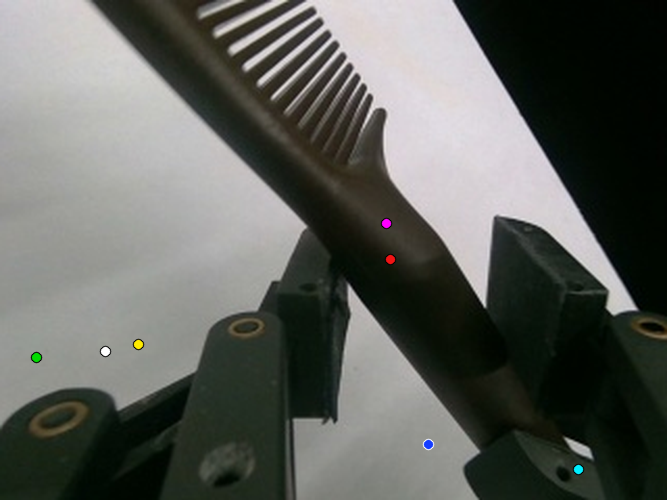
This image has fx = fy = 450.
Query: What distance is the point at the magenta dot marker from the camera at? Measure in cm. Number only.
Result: 8.5
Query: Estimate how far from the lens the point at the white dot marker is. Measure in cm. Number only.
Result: 13.9
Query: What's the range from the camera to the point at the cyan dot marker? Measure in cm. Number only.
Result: 7.5
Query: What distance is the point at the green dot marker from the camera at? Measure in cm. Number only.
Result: 12.9
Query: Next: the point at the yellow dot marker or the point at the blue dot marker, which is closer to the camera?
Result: point at the yellow dot marker
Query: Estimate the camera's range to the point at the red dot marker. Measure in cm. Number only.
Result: 8.5
